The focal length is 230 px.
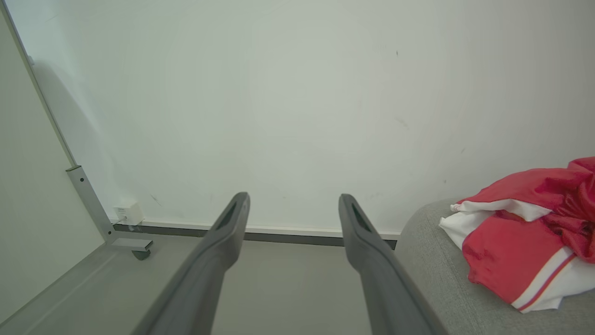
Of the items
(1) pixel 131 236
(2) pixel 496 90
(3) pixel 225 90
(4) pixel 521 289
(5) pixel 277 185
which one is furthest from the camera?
(1) pixel 131 236

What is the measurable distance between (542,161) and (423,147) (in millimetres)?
298

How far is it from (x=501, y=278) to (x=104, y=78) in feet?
3.471

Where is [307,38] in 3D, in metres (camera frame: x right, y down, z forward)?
(0.029, -0.359, 0.545)

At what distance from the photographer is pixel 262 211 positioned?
82.0 centimetres

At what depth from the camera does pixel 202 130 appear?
2.362 ft

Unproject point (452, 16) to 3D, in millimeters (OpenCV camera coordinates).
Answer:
(337, -363, 464)

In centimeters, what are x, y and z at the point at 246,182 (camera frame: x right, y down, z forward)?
(-17.0, -1.4, 77.7)

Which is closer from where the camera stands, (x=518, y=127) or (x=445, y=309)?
(x=445, y=309)

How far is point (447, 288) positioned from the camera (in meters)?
0.285

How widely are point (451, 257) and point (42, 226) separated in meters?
1.030

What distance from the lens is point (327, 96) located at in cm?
59.6

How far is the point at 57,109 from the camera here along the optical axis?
2.637 ft

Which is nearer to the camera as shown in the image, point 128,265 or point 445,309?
point 445,309

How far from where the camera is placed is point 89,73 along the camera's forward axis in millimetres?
711

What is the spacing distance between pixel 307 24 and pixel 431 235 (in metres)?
0.530

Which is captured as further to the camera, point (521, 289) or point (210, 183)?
point (210, 183)

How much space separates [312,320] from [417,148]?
535mm

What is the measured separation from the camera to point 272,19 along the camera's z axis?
0.542m

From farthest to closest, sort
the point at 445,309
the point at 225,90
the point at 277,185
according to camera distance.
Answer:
the point at 277,185, the point at 225,90, the point at 445,309

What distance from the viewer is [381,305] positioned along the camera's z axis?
66 mm

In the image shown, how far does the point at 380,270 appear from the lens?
0.242 ft
